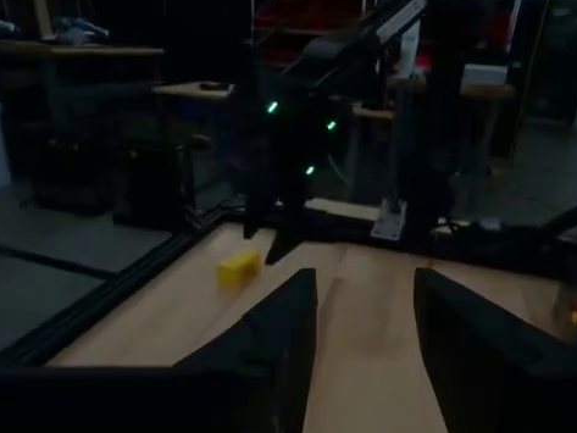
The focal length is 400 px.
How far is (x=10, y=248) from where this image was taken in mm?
2403

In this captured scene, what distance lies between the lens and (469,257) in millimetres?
649

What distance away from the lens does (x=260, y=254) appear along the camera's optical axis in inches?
26.42

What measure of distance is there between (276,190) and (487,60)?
2.618 meters

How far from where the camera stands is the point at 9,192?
10.455ft

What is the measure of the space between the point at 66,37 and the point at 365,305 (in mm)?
4072

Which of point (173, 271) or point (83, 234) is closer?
point (173, 271)

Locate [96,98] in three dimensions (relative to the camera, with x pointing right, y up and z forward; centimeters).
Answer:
(-160.1, 99.8, 351.0)

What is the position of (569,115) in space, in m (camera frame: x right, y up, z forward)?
(3.435, 1.246, 4.480)

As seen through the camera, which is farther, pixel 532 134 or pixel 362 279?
pixel 532 134

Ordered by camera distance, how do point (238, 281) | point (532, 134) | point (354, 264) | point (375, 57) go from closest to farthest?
1. point (375, 57)
2. point (238, 281)
3. point (354, 264)
4. point (532, 134)

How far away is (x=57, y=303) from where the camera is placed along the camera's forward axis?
1.934 metres

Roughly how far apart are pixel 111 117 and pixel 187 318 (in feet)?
11.794

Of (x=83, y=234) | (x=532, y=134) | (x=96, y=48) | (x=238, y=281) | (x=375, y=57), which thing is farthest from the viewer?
(x=532, y=134)

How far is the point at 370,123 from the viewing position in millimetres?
3001

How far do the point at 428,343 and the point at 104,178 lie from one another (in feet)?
9.583

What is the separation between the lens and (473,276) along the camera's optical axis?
24.24 inches

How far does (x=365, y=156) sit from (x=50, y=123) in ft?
7.919

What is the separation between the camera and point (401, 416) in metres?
0.376

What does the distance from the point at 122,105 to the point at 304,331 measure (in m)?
4.024

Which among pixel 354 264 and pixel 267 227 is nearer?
pixel 354 264

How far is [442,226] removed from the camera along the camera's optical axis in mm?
720

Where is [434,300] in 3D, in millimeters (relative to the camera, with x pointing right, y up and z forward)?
(33, -19, 85)
